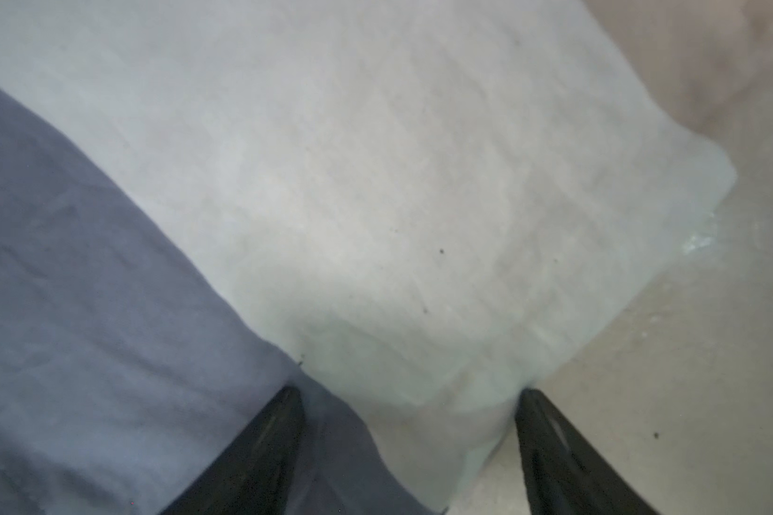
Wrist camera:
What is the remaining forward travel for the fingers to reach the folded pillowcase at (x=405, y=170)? 2.5 cm
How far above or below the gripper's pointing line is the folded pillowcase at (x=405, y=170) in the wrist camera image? Up: 6.2 cm
